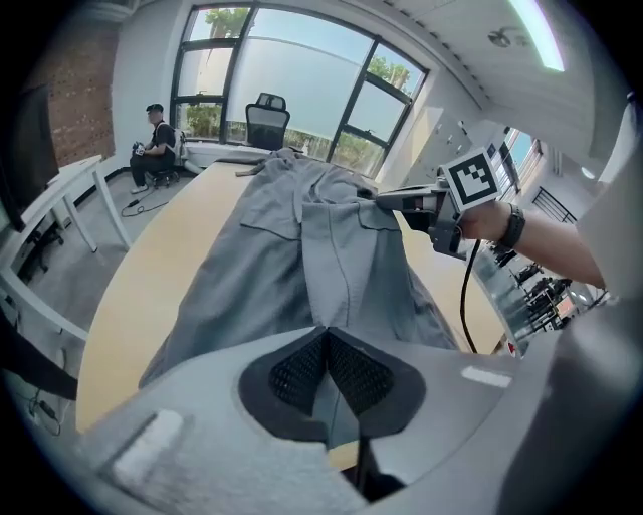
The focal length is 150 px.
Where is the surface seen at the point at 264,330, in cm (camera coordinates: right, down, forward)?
(-6.7, 8.6, 15.4)

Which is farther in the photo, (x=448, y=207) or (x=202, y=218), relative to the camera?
(x=202, y=218)

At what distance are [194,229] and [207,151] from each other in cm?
231.8

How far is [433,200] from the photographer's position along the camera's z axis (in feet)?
0.621

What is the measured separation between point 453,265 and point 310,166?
2.235 ft

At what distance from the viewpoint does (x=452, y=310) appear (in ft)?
0.988

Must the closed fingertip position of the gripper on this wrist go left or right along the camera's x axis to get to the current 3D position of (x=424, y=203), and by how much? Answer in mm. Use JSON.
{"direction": "right", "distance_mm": 145}

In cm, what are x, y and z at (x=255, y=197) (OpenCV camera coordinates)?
(-15.4, -12.8, 31.3)

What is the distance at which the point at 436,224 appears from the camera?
197 mm

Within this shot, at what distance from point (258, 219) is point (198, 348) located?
0.725 ft

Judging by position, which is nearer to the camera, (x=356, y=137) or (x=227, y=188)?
(x=227, y=188)

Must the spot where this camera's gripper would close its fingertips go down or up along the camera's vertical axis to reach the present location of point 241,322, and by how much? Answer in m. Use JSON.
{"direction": "down", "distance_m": 0.024}

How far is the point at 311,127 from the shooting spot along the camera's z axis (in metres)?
1.826

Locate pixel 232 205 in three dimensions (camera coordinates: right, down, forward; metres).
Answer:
(-0.198, -0.105, 0.291)

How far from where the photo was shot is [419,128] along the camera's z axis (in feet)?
4.907

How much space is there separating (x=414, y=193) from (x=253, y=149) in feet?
2.531

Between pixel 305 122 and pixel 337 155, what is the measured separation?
69.8 cm

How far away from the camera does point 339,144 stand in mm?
2044

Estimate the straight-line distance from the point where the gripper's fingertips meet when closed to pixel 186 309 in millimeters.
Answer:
164

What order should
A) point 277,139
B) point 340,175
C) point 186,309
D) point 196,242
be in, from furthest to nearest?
point 277,139 > point 340,175 > point 196,242 > point 186,309

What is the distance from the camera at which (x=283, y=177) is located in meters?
0.422

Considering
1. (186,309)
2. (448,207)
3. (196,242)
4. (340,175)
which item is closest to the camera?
(186,309)

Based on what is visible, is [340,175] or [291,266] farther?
[340,175]

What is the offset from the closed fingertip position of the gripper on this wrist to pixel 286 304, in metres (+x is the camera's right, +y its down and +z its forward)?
(-0.055, 0.010, 0.073)

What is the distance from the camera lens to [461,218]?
172 millimetres

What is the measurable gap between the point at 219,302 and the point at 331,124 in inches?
101.48

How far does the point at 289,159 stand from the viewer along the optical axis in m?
0.515
